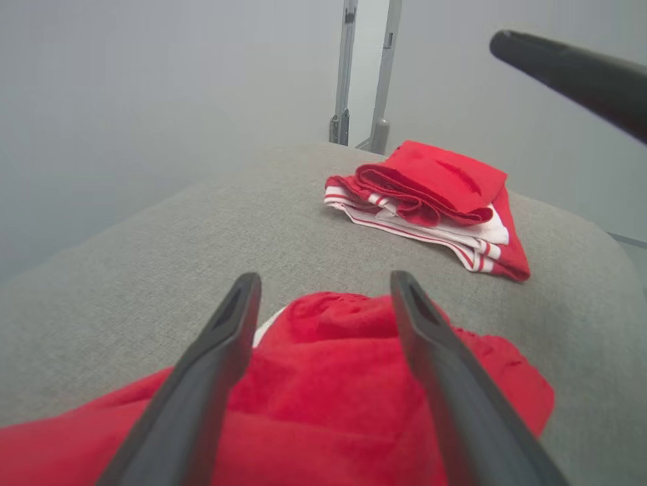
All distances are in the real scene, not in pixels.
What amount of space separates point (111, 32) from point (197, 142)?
0.221 meters

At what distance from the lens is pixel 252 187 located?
0.377 metres

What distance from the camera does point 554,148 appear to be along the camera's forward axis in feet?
2.811

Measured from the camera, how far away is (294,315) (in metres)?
0.187

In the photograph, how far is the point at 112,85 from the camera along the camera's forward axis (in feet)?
1.658

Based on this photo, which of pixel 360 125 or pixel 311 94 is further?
pixel 360 125

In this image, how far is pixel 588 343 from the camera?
0.232 m

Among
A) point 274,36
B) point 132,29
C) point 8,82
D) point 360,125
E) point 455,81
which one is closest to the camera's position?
point 8,82

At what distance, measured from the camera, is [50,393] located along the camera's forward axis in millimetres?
174

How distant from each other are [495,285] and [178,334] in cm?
24.1

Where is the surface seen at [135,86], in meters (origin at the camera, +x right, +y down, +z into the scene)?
(-0.295, -0.246, 0.531)

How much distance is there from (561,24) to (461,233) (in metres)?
0.764

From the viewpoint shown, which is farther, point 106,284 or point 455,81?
point 455,81

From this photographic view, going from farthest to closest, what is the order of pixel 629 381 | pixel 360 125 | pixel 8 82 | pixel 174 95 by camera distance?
pixel 360 125
pixel 174 95
pixel 8 82
pixel 629 381

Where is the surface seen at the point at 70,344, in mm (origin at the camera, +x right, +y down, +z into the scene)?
(-155, 62, 200)

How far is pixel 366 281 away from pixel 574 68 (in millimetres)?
174

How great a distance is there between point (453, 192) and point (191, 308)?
24.4cm

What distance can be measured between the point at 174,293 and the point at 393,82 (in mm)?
894

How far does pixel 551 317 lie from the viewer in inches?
9.73

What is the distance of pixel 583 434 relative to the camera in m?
0.180

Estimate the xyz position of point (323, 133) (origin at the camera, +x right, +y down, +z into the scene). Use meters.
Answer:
(0.003, -0.329, 1.016)

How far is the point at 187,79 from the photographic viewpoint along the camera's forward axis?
60.1 cm
